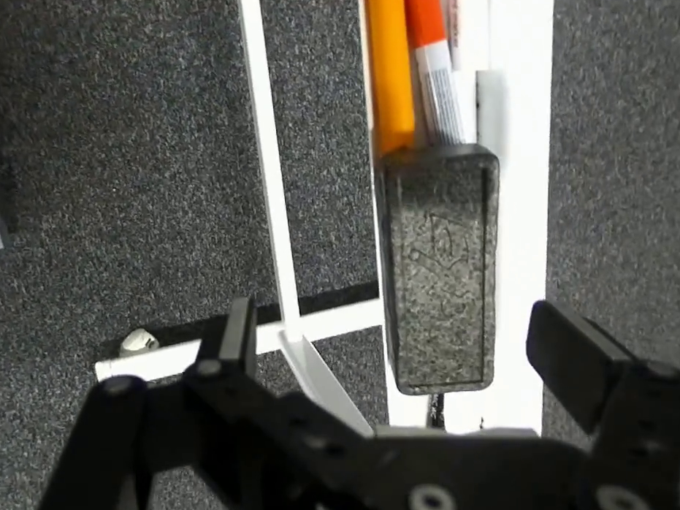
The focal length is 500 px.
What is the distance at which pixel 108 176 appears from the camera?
36.07 inches

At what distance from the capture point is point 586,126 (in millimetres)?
1288

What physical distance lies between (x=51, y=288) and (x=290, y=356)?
0.486m

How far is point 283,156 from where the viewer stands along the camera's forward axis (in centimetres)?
102.7

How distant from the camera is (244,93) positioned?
969mm

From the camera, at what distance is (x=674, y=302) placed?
5.057 feet

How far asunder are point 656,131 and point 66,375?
152.2 cm

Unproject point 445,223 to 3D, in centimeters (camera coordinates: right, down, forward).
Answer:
(4.8, -1.5, 23.4)

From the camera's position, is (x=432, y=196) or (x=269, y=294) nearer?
(x=432, y=196)

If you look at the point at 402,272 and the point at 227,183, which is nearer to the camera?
the point at 402,272

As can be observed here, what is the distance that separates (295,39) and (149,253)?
514 millimetres

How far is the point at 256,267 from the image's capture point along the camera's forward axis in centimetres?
106.5

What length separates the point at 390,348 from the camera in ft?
0.890

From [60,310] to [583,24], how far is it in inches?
51.58

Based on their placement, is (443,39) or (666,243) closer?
(443,39)

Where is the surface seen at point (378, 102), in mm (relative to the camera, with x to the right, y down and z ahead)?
(18, -74, 246)

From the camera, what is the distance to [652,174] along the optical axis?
54.86 inches
